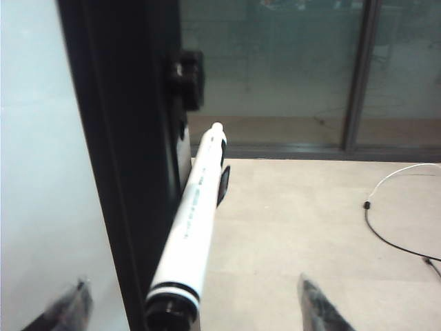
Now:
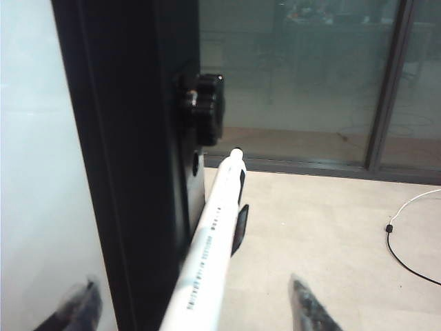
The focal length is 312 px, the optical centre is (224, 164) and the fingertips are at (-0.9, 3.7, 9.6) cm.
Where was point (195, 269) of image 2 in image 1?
[187, 212]
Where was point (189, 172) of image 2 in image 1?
[178, 136]
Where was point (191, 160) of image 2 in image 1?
[178, 126]
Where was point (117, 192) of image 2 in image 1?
[117, 154]
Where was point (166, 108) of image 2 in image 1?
[156, 78]
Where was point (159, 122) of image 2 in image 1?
[151, 90]
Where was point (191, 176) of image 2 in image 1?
[179, 140]
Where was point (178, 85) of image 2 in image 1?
[166, 58]
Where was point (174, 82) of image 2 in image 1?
[162, 55]
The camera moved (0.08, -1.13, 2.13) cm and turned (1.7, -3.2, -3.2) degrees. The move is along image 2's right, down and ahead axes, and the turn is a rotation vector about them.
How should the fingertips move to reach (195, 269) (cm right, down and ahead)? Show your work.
In image 1: (187, 212)
Lens distortion: small
Without the rotation = (187, 212) rotated by (-1.7, 3.2, 3.2) degrees = (202, 220)
Parallax in y = 220 - 269 = -49 px
Pixels from centre = 220 - 164 = 56 px
Depth = (focal length × move down - pixels from centre × move ahead) / parallax = (312 × (-1.13) - 56 × 2.13) / (-49) = (-352.56 - 119.28) / (-49) = -471.84 / (-49) = 9.6 cm
Right of the camera = (x - centre x) × depth / focal length = (195 - 224) × 9.6 / 312 = -0.9 cm
Down from the camera = (y - centre y) × depth / focal length = (269 - 164) × 9.6 / 312 = 3.2 cm
From the fingertips = (right, down, depth) - fingertips = (-0.9, 3.2, 9.6) - (-0.9, 3.7, 9.6) = (0.0, -0.5, 0.0) cm
Between the fingers? yes
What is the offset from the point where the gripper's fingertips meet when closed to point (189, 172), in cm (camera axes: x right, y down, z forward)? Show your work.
In image 1: (178, 136)
Lens distortion: small
Without the rotation = (178, 136) rotated by (-1.7, 3.2, 3.2) degrees = (197, 143)
Parallax in y = 143 - 172 = -29 px
Pixels from centre = 143 - 164 = -21 px
Depth = (focal length × move down - pixels from centre × move ahead) / parallax = (312 × (-1.13) - (-21) × 2.13) / (-29) = (-352.56 - (-44.73)) / (-29) = -307.83 / (-29) = 10.6 cm
Right of the camera = (x - centre x) × depth / focal length = (189 - 224) × 10.6 / 312 = -1.2 cm
Down from the camera = (y - centre y) × depth / focal length = (172 - 164) × 10.6 / 312 = 0.3 cm
From the fingertips = (right, down, depth) - fingertips = (-1.2, 0.3, 10.6) - (-0.9, 3.7, 9.6) = (-0.3, -3.4, 1.0) cm
Between the fingers? no
